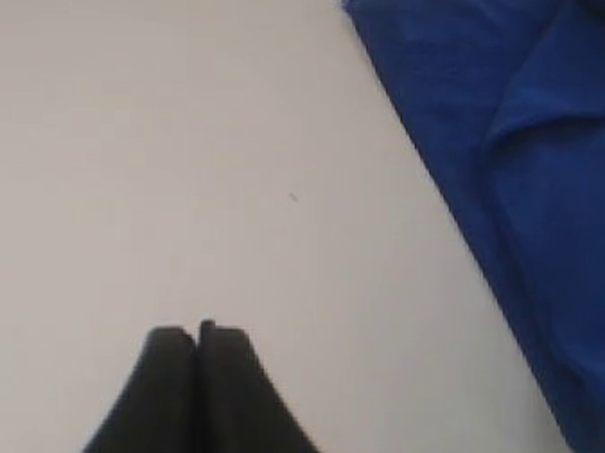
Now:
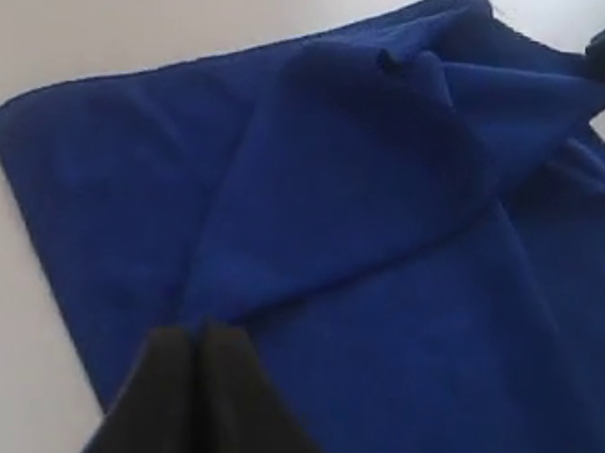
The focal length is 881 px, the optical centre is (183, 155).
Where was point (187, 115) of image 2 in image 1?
[507, 6]
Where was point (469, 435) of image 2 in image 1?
out of view
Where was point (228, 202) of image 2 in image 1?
[540, 61]
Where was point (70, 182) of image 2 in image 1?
[409, 42]
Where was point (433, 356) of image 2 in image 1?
out of view
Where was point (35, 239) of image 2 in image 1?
[380, 76]
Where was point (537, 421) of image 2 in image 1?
out of view
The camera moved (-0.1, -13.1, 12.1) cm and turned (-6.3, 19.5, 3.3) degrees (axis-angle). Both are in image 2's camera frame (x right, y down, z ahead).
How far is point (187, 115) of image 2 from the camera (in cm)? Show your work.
Match in image 1: (507, 6)
Lens distortion: small
Without the rotation = (507, 6) rotated by (6.3, -19.5, -3.3) degrees = (186, -94)
Shift in y = -94 - 115 = -209 px
Pixels from centre = -94 - 155 = -249 px
Depth = (focal length * move down - pixels from centre * move ahead) / shift = (881 * (-13.1) - (-249) * 12.1) / (-209) = (-11541.1 - (-3012.9)) / (-209) = -8528.2 / (-209) = 40.8 cm
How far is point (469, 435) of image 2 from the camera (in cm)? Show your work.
Match in image 1: out of view, so can't triangulate
Depth: about 33.4 cm
